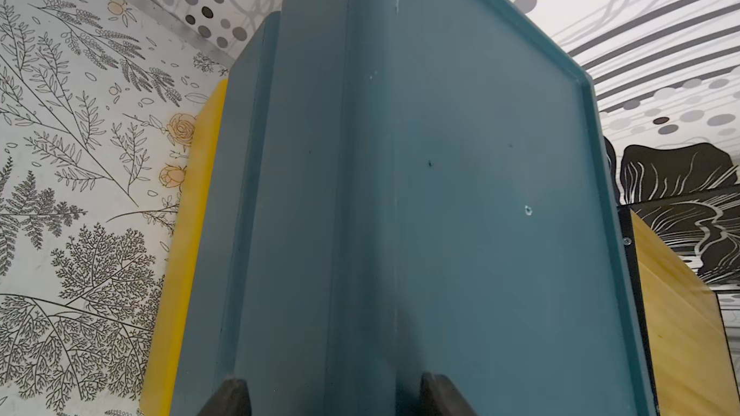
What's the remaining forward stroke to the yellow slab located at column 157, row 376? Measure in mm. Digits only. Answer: 80
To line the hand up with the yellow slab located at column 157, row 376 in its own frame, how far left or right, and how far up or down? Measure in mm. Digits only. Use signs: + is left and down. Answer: [100, 102]
